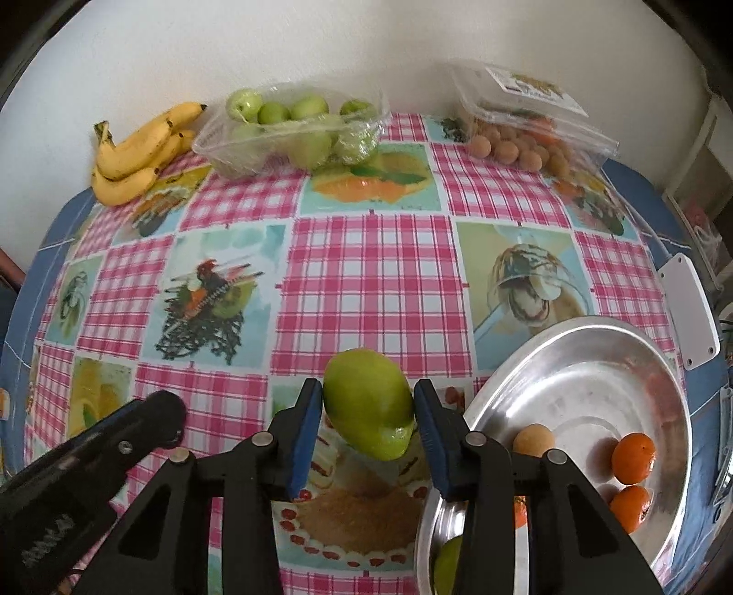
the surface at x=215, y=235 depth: 21.1 centimetres
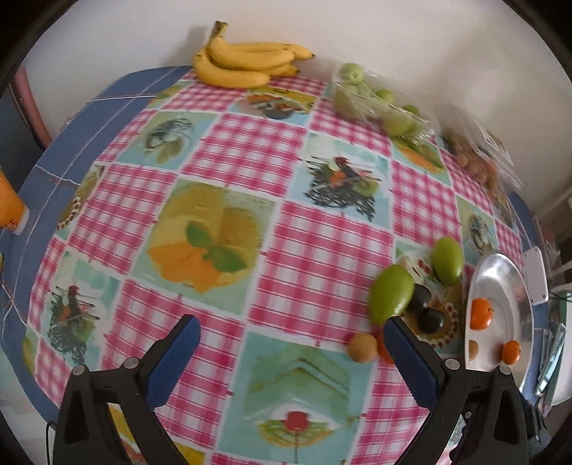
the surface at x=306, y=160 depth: 24.4 centimetres
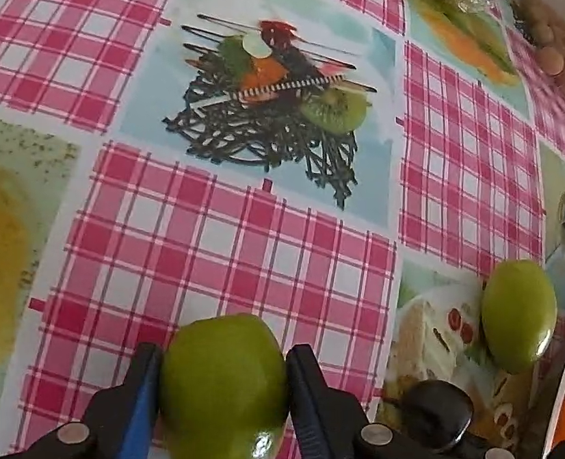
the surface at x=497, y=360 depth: 17.4 centimetres
